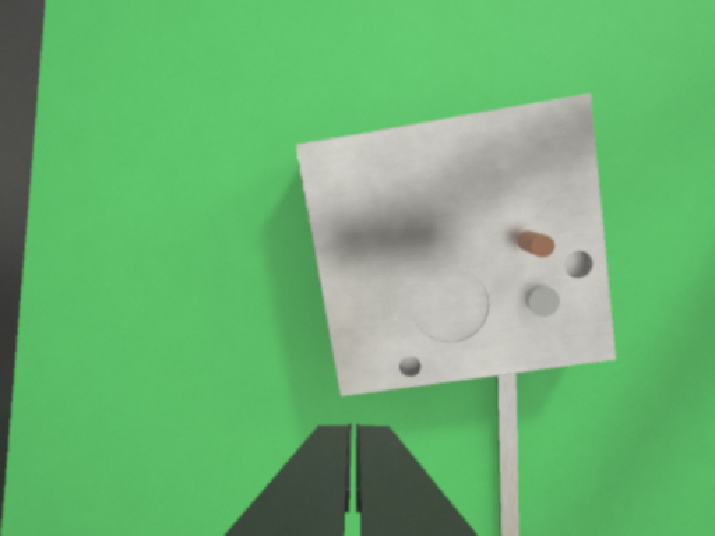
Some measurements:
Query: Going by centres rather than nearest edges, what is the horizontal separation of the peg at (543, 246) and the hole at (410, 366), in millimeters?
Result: 109
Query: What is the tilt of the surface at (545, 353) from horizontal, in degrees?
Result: 0
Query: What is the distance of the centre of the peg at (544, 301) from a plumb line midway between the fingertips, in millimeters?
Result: 104
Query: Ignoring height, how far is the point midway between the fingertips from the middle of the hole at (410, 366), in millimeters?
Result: 58
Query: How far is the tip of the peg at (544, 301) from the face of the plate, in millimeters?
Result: 8
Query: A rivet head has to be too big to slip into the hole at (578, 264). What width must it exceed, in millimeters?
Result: 17
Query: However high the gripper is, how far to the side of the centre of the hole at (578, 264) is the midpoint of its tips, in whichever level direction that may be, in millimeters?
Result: 127
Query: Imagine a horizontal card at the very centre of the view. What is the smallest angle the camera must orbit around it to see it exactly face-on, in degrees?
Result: 9
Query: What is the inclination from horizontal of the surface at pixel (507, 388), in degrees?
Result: 0
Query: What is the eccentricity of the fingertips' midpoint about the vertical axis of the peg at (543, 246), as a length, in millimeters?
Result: 99
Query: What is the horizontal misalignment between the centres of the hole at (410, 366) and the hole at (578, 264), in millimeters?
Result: 123
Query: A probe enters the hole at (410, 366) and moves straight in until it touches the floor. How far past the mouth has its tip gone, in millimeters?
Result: 14
